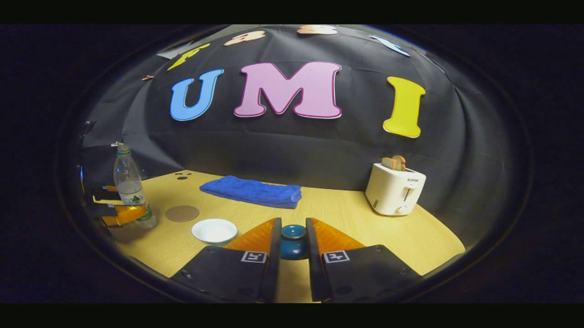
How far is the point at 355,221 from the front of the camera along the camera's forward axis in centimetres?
34.2

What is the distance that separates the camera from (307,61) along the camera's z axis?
0.456 meters

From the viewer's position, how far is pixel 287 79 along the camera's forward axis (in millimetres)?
477

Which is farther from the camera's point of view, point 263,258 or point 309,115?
point 309,115

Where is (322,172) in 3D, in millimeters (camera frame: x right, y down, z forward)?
(117, 21, 569)

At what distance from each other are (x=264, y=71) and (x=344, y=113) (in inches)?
15.39

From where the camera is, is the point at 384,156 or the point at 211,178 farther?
the point at 211,178

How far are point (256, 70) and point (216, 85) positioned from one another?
0.206 meters

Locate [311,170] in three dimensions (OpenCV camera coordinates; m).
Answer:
(0.074, 0.012, 0.574)

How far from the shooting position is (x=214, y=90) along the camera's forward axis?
1.692 ft

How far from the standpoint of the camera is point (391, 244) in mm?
221

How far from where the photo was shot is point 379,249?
6.5cm

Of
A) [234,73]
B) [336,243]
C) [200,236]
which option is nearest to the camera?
[336,243]

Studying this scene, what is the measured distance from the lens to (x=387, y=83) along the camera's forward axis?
1.339 ft

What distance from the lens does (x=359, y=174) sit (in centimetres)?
54.4

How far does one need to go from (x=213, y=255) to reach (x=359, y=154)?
0.562 meters

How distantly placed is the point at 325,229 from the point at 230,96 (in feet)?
2.131

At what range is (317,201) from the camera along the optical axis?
47.3cm

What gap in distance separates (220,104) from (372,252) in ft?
2.318

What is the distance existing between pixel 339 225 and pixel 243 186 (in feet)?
1.222

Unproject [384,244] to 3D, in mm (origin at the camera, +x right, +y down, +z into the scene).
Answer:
(198, 189, 225)

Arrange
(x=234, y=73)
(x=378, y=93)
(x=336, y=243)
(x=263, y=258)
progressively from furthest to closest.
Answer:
(x=234, y=73) > (x=378, y=93) > (x=336, y=243) > (x=263, y=258)

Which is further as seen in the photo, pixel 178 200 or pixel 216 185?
pixel 216 185
